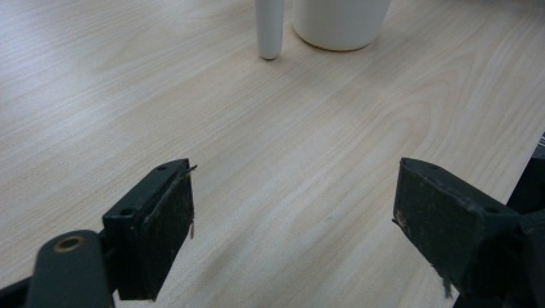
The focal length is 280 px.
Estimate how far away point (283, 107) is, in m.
0.178
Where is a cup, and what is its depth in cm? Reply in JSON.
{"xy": [341, 25], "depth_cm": 19.2}
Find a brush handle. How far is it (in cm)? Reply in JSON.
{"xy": [269, 30], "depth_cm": 18.2}
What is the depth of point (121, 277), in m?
0.066
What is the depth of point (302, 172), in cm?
14.9
